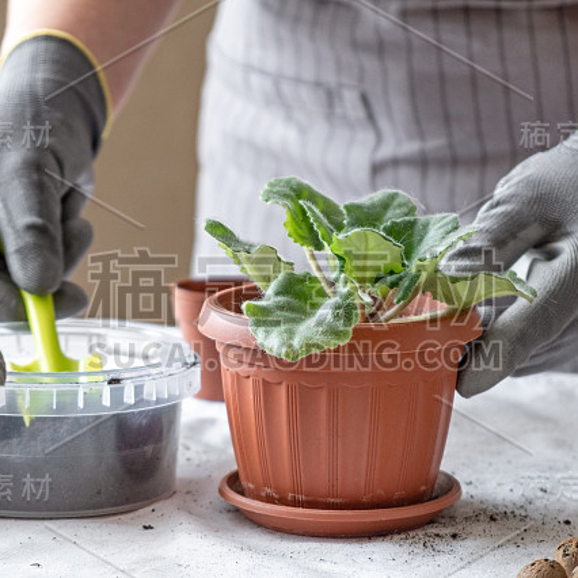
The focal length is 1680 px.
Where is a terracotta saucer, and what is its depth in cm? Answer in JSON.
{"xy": [342, 517], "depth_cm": 84.7}
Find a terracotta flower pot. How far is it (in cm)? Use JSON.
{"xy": [338, 410], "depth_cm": 84.6}
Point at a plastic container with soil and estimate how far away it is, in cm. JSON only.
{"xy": [60, 426], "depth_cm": 89.1}
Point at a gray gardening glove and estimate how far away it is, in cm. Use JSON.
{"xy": [567, 240], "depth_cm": 93.5}
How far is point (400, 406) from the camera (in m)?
0.85
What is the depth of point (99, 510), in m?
0.89
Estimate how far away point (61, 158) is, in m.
1.07
